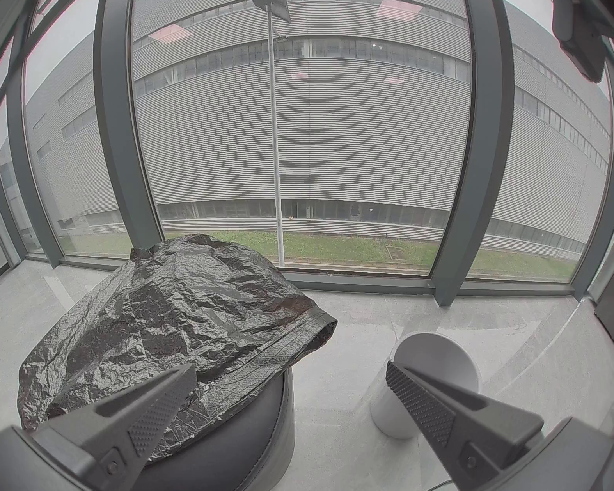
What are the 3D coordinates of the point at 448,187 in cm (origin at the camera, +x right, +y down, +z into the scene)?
(57.2, -24.4, 72.3)

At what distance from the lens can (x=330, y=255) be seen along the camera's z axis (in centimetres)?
88.4

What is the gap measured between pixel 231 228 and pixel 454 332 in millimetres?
1014

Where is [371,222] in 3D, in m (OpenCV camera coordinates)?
(0.261, -0.095, 0.810)

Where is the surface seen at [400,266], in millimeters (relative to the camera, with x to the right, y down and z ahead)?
(437, 92, 896)

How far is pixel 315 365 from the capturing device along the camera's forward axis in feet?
1.85

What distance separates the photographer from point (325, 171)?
28.41 inches

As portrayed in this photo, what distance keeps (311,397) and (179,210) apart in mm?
887

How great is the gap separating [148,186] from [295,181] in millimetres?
652

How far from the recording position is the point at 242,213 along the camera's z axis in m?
0.80

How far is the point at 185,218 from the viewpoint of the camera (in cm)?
80.6

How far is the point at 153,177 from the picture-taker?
0.72 m

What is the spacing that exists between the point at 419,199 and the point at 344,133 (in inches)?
15.30

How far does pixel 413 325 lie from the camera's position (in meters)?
0.70

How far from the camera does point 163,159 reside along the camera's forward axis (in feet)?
2.24

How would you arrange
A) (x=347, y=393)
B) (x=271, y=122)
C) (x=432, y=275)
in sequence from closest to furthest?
(x=347, y=393)
(x=271, y=122)
(x=432, y=275)

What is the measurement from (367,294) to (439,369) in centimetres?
46.0

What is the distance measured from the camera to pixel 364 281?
0.87m

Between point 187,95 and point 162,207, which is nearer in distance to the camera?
point 187,95

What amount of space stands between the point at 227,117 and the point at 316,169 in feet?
1.23

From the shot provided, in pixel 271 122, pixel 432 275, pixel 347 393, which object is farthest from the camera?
pixel 432 275

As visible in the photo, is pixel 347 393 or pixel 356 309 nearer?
pixel 347 393
